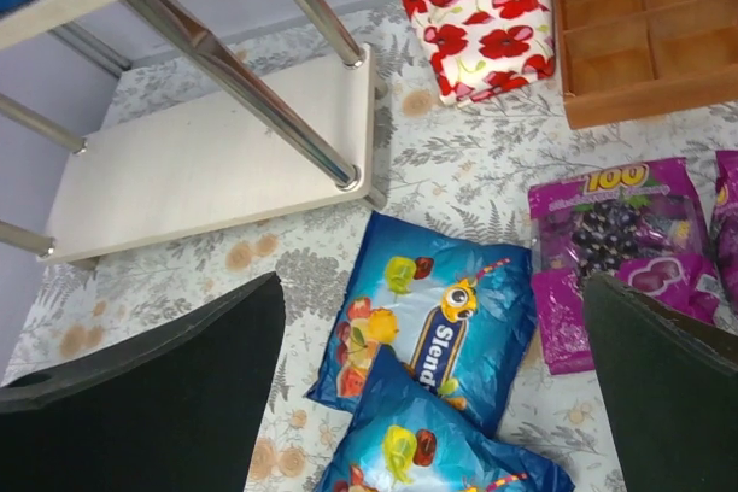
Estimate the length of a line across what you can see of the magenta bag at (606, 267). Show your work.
Actual size ≈ 12.8 cm
Edges: (532, 283), (704, 248)
Size in pixels = √((704 - 532)² + (283 - 248)²) = 176 px
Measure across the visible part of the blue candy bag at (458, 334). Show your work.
Actual size ≈ 17.9 cm
Edges: (343, 307), (525, 350)
Size in pixels = √((525 - 343)² + (350 - 307)²) = 187 px
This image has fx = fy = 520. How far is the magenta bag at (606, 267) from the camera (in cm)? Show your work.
Distance from the camera = focal length · actual size / size in pixels = 520 · 12.8 / 176 = 37.8 cm
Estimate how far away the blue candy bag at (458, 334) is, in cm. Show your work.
Distance from the camera = focal length · actual size / size in pixels = 520 · 17.9 / 187 = 49.8 cm
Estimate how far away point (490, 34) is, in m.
0.586
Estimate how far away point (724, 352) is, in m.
0.086
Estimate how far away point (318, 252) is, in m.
0.595
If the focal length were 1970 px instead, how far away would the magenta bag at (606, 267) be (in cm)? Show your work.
Distance from the camera = focal length · actual size / size in pixels = 1970 · 12.8 / 176 = 143.3 cm
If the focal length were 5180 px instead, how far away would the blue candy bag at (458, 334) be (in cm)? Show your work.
Distance from the camera = focal length · actual size / size in pixels = 5180 · 17.9 / 187 = 495.8 cm
